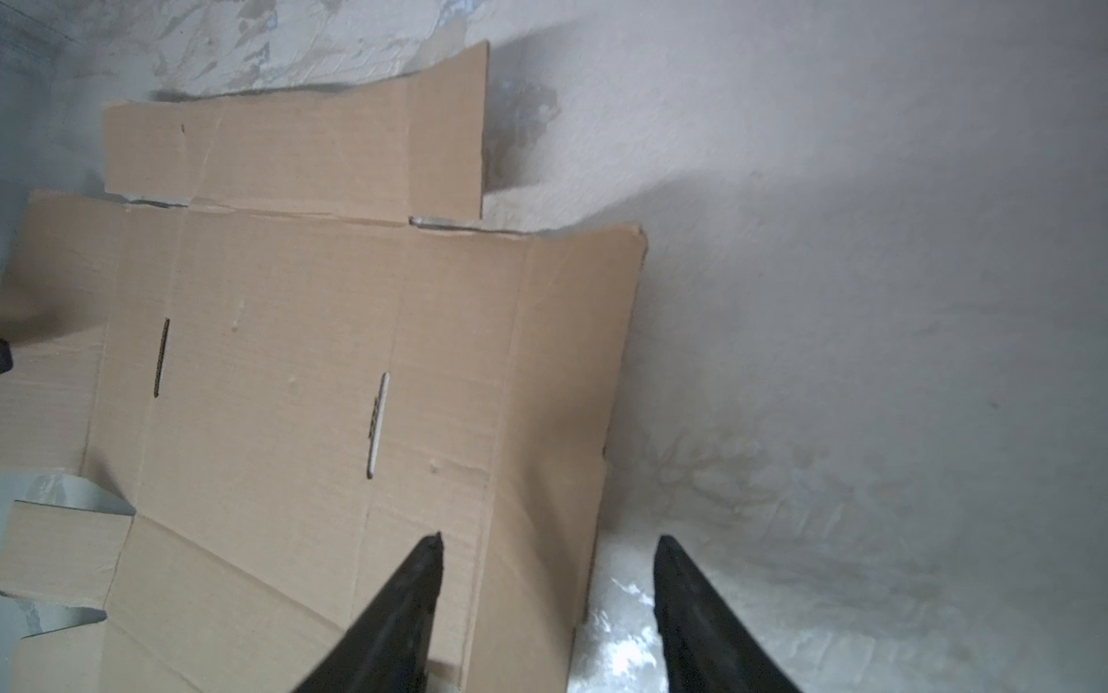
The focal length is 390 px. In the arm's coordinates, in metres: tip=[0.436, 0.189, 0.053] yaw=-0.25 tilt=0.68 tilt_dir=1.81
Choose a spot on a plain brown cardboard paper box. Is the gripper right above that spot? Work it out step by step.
Plain brown cardboard paper box: at (306, 294)
Where the gripper would land: (573, 530)
Error right in the image ≈ -0.124 m
Error up in the image ≈ 0.079 m
Image right, in the arm's axes = (cos(yaw), sin(yaw)) = (cos(-0.25), sin(-0.25)) = (0.969, -0.247)
Image up, in the arm's axes = (-sin(yaw), cos(yaw)) = (0.247, 0.969)
Move = error right · image right + error up · image up = -0.124 · (0.969, -0.247) + 0.079 · (0.247, 0.969) = (-0.101, 0.107) m
Goal = tip + move = (0.436, 0.189) + (-0.101, 0.107) = (0.335, 0.296) m
Distance to move = √((-0.101)² + 0.107²) = 0.147 m
Lined up (within 0.02 m)? 0.147 ≥ 0.02, so no
